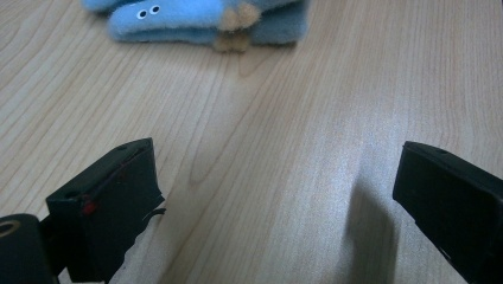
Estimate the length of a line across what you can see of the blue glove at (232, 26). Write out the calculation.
Actual size: about 10.3 cm
Edges: (108, 26), (306, 26)
Size in the image = 306 - 108 = 198 px
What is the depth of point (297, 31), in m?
0.124
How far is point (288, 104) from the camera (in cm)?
12.2
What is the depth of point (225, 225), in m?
0.098
